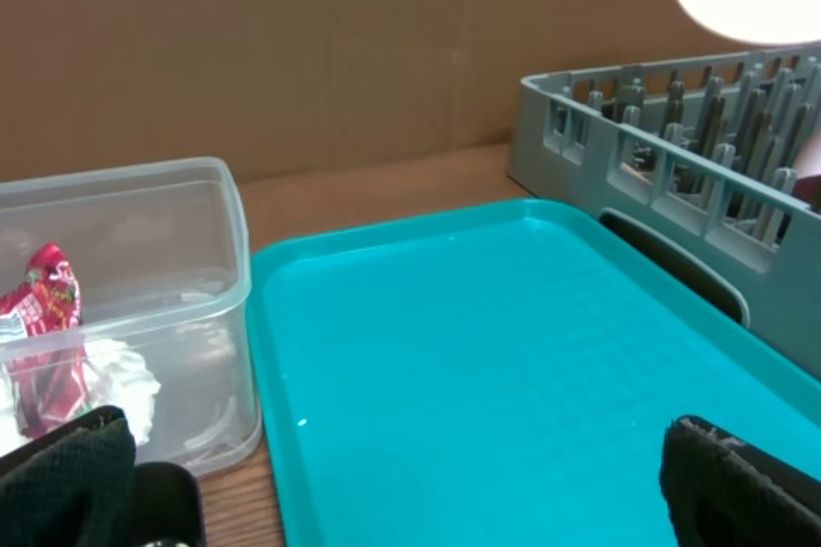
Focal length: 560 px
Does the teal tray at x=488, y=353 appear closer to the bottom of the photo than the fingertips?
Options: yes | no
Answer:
no
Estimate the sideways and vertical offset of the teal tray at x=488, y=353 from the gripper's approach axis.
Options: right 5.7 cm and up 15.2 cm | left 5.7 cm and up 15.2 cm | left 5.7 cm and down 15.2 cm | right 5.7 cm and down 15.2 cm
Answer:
right 5.7 cm and down 15.2 cm
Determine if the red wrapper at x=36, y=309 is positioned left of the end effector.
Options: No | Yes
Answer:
Yes
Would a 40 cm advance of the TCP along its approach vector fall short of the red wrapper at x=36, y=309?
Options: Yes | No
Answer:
No
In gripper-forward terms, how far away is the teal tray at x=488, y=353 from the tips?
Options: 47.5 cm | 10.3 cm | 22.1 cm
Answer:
22.1 cm
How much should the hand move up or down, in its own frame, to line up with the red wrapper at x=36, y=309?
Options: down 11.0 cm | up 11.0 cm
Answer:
down 11.0 cm
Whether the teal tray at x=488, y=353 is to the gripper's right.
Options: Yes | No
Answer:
Yes
